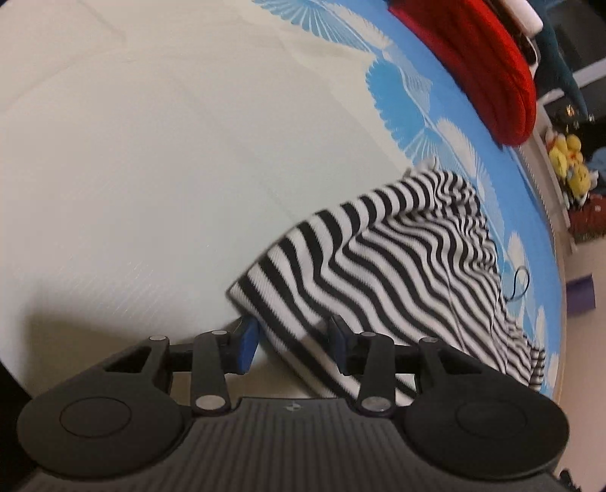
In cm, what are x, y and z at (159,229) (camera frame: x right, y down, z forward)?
(-7.9, -1.3, 14.8)

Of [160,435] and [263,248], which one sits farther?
[263,248]

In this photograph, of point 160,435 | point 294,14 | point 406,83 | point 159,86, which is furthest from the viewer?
point 406,83

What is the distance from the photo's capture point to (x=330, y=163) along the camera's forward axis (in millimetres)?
232

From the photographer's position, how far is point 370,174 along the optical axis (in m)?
0.260

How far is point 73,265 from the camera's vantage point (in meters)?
0.117

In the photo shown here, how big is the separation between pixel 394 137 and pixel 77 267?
33.6 centimetres

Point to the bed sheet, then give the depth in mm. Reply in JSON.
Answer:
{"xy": [151, 170], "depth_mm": 151}

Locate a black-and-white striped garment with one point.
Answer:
(398, 260)

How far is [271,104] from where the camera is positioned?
0.215 meters

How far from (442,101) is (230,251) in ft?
1.849

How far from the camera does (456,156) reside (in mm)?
422

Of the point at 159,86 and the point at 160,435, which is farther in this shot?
the point at 159,86

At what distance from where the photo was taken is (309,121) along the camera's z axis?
0.233 metres

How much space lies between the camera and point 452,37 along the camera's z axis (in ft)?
1.702

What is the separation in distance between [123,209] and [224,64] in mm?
155

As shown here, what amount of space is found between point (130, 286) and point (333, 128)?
218mm

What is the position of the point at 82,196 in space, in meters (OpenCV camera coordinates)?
(-0.123, -0.032, 0.125)

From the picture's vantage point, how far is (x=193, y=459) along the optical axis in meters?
0.041
